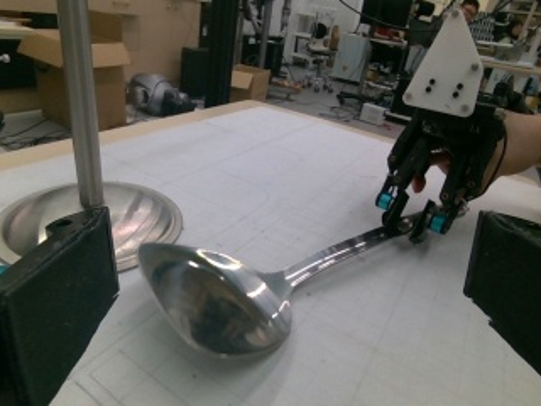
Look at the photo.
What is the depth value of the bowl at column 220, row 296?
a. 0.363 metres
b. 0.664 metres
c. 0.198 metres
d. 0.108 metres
c
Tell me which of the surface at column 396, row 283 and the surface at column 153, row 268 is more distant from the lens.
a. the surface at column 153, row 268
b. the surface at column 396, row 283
b
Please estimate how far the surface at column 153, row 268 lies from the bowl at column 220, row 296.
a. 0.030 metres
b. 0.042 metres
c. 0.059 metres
b
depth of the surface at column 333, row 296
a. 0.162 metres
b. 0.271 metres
b
